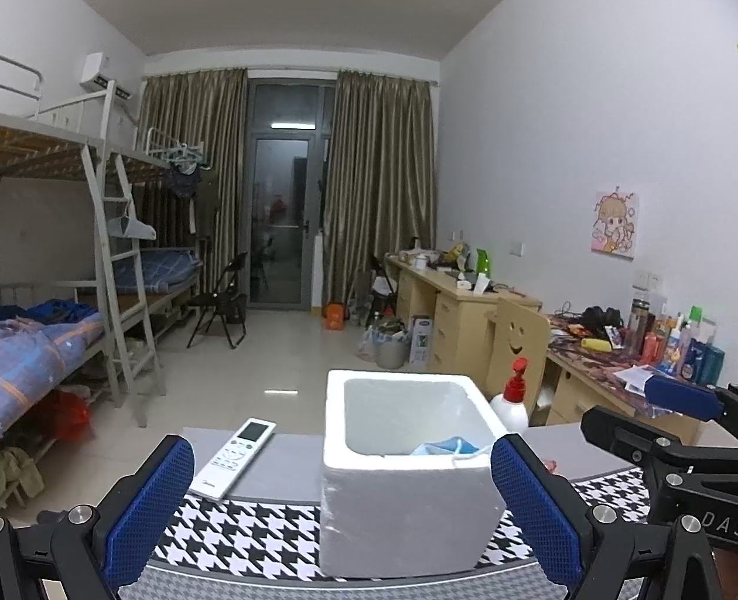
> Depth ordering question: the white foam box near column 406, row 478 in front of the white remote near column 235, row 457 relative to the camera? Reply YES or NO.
YES.
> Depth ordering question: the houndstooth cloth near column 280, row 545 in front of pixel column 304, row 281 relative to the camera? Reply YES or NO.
YES.
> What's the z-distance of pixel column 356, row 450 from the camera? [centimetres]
About 42.0 centimetres from the camera.
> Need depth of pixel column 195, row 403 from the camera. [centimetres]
The camera is 189.8 centimetres from pixel column 195, row 403.
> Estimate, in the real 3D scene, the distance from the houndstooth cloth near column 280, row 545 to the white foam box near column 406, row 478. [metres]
0.191 metres or so.
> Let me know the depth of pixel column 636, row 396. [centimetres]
Roughly 76.3 centimetres from the viewpoint.
